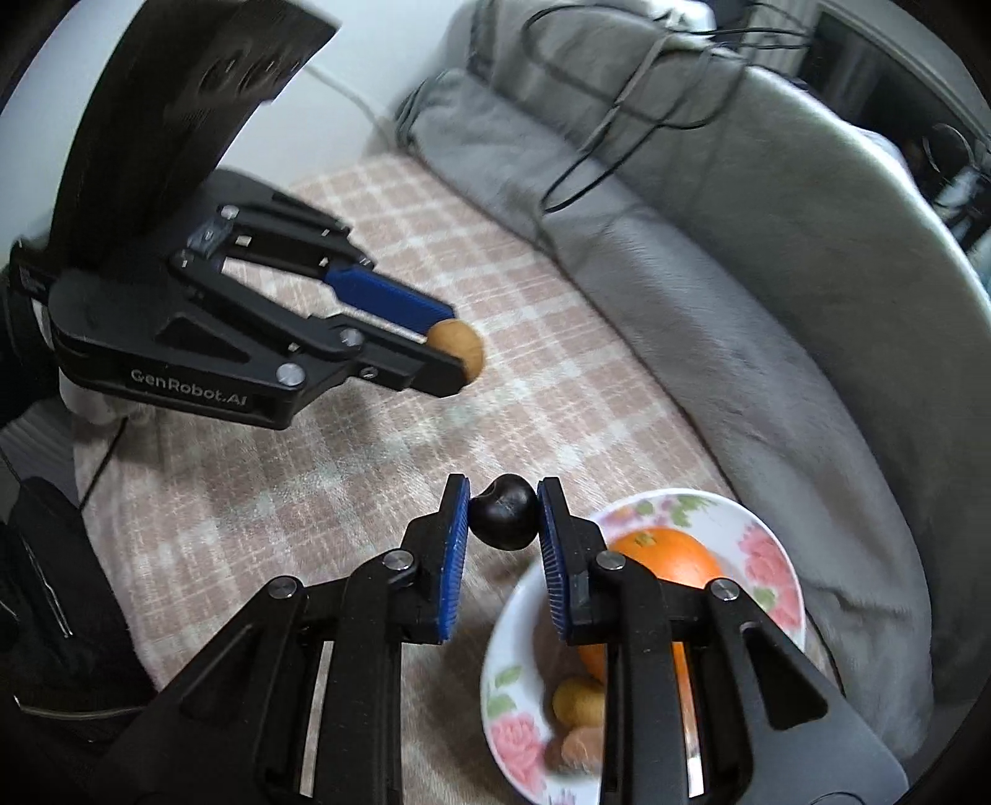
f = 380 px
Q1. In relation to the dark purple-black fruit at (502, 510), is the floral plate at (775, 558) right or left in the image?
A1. right

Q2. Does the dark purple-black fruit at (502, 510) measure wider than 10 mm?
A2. yes

